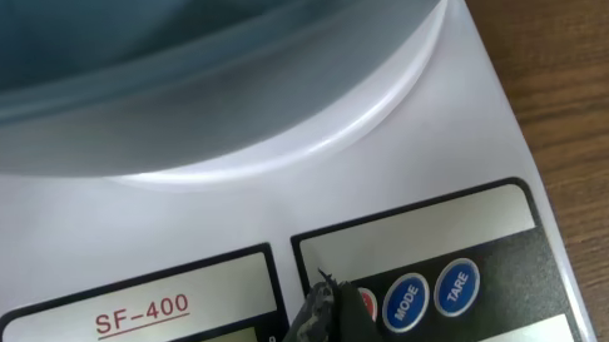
What is the Euclidean distance between the spot at (44, 271) and the spot at (486, 219)? In millimeters, please. Answer in JSON.
Answer: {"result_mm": 118}
Range to the spot at (486, 219)? In millimeters, please. Answer in JSON.
Answer: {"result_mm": 110}
Estimate how far from the lens the spot at (543, 211) is. In millimeters, please. Answer in JSON.
Answer: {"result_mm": 110}
What's the distance from my viewpoint to the spot at (49, 231)? In millimeters, please. Answer in JSON.
Answer: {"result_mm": 114}
How much distance separates the camera from the spot at (44, 271)? In millimeters, please. Answer in JSON.
Answer: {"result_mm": 111}
please estimate depth for the spot at (53, 326)
In millimeters, please. Answer in JSON.
Answer: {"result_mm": 108}
Give me the range from the camera to the spot at (331, 268). In millimeters, please. Answer in JSON.
Answer: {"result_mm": 108}
What's the camera's distance to the spot at (251, 272)? In millimeters, please. Answer in JSON.
Answer: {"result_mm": 109}
